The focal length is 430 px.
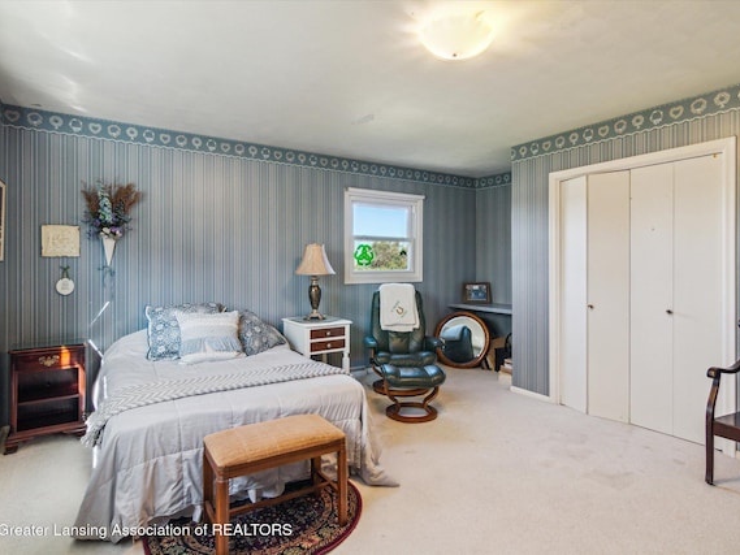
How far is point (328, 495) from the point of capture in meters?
2.45

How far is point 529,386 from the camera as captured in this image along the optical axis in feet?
14.2

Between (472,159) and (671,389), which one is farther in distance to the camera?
(472,159)

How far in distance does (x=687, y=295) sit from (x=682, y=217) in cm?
59

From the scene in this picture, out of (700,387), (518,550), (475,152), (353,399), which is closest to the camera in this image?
(518,550)

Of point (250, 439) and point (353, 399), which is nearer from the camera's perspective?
point (250, 439)

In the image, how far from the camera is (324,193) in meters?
4.83

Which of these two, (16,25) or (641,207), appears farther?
(641,207)

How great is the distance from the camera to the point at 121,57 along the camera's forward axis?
100.0 inches

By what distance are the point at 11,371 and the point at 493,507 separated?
333 centimetres

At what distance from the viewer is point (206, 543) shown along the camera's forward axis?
203 cm

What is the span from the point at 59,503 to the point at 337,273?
10.3 ft

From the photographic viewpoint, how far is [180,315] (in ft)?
11.5

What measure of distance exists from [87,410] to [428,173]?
4.45 metres

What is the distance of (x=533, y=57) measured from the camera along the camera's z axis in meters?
2.50

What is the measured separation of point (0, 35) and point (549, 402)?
4783mm

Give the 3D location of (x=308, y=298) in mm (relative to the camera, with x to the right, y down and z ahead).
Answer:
(-660, 225, 4679)

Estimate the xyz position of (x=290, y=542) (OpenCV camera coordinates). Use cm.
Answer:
(-37, 125, 204)

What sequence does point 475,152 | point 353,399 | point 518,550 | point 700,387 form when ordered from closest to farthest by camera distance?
point 518,550, point 353,399, point 700,387, point 475,152

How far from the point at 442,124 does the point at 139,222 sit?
278cm

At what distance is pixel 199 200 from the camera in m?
4.09

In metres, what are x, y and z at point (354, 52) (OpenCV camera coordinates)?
(-0.09, -1.28, 2.46)

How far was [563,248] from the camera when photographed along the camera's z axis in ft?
13.2
